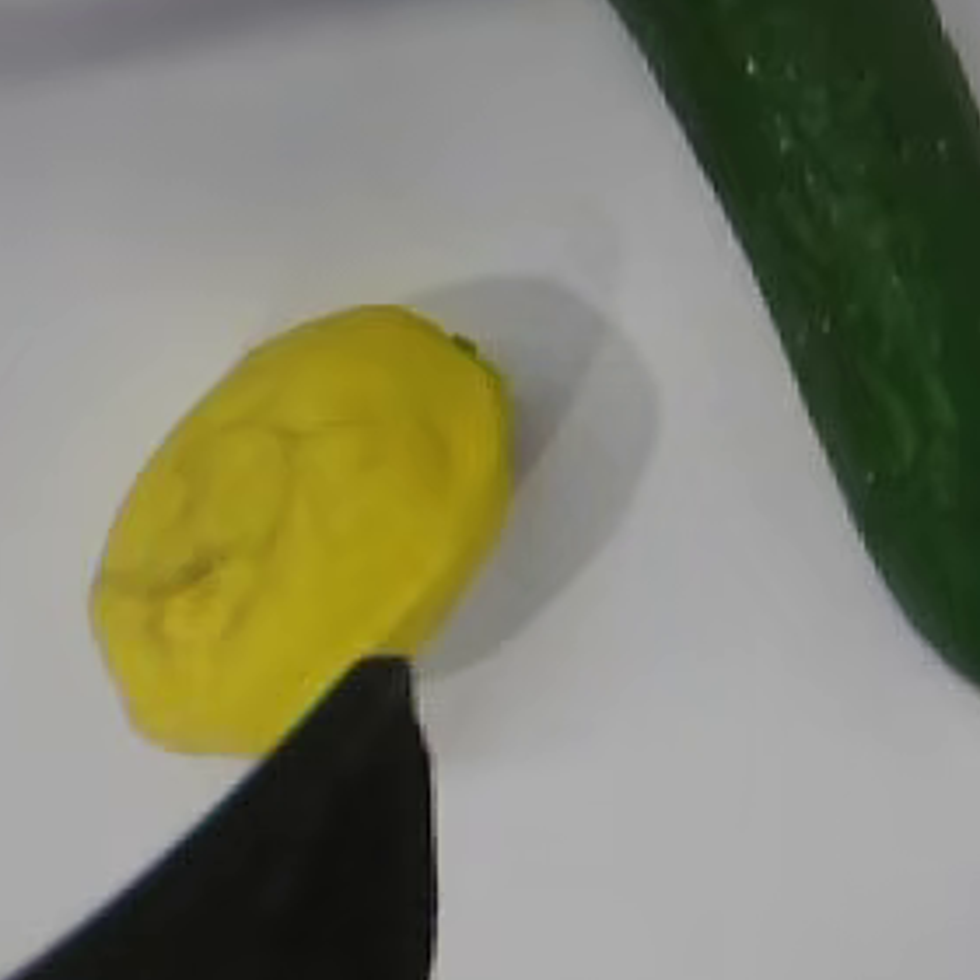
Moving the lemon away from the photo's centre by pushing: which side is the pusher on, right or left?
right

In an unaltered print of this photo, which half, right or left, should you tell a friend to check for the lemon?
left

